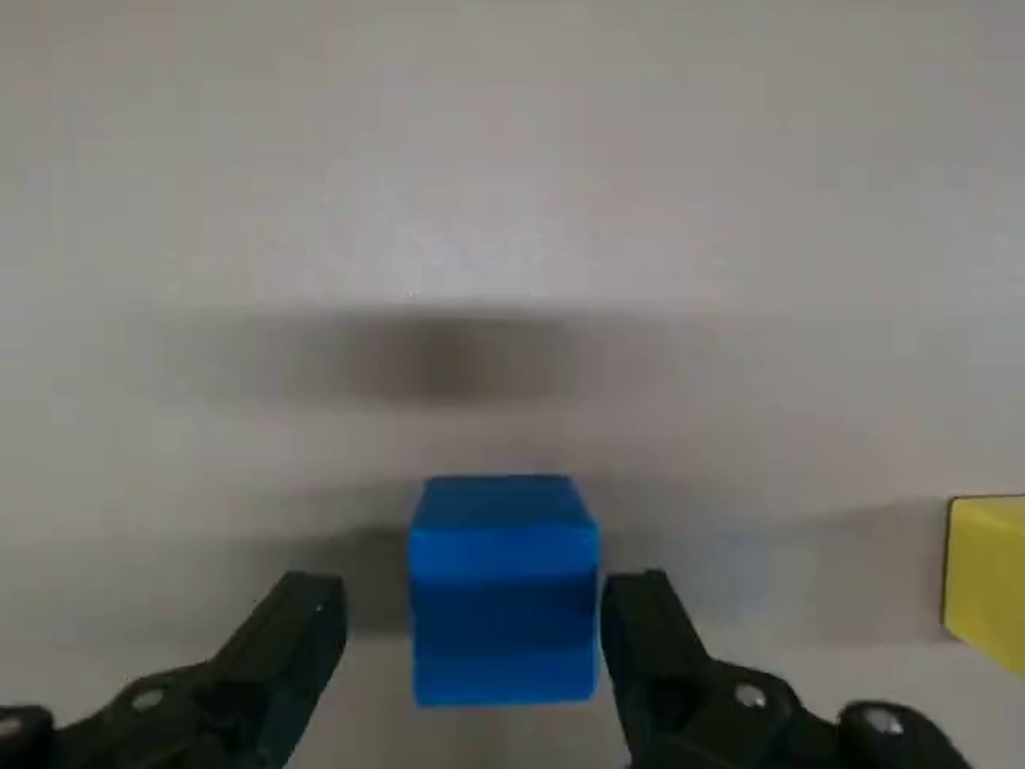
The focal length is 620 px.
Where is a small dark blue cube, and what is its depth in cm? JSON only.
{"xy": [505, 583], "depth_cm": 15.7}
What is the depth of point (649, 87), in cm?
19.2
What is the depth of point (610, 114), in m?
0.19
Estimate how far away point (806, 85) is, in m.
0.20
